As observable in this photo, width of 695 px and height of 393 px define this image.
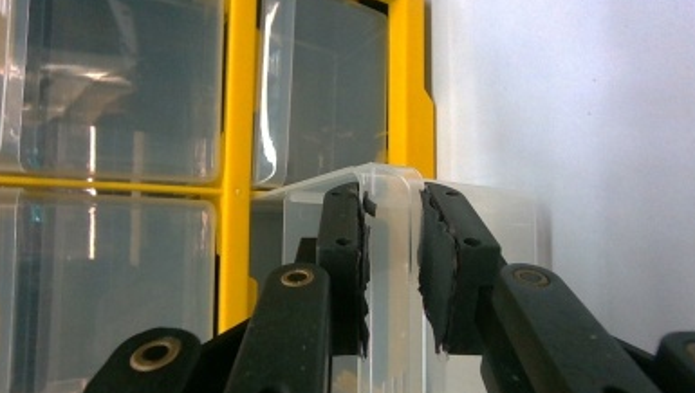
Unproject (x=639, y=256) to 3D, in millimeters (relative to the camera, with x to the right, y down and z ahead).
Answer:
(106, 22, 139)

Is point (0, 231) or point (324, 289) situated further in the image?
point (0, 231)

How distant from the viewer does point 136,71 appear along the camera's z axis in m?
0.169

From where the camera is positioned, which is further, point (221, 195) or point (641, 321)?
point (221, 195)

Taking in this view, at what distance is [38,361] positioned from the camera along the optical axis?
14.7 centimetres

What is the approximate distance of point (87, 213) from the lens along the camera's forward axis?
6.17 inches

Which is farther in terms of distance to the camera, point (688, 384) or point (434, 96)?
point (434, 96)

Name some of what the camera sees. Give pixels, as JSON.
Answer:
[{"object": "clear drawer", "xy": [396, 190]}]

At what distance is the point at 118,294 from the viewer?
162mm

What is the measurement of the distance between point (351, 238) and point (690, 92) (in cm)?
13.1

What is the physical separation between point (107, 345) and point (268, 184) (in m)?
0.094

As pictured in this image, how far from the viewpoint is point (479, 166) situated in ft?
0.668

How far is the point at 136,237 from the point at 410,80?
0.162 meters

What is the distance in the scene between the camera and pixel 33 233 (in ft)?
0.475

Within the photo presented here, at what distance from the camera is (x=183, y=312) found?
0.173 meters

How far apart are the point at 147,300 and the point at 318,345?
0.139 meters

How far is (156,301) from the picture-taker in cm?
16.8

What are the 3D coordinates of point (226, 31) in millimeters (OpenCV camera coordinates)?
(-57, -78, 188)
